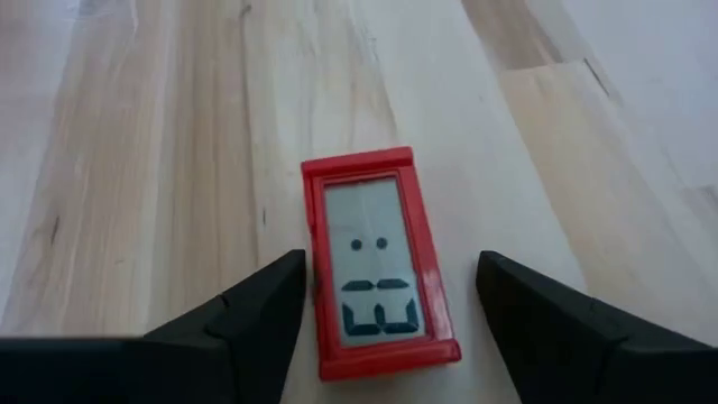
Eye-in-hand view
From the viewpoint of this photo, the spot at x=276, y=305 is 7.9cm away.
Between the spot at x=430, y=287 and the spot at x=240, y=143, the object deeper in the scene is the spot at x=240, y=143.
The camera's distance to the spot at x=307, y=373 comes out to 9.0cm.
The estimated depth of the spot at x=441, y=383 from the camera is 8.8cm.
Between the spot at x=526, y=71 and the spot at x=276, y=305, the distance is 11.1cm.
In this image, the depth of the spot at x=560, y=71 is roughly 12.3cm.
